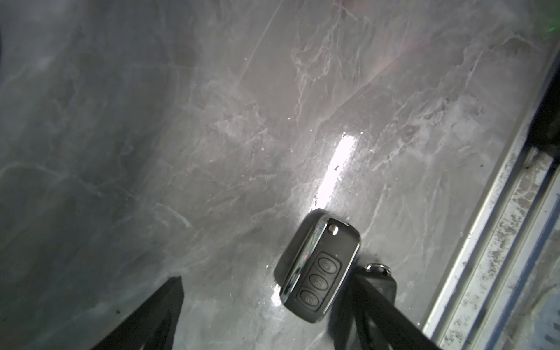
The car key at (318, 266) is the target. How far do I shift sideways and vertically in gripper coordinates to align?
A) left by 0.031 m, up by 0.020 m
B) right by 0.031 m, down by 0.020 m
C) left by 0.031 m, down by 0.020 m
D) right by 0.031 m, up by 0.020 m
B
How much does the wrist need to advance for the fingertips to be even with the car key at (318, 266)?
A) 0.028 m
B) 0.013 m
A
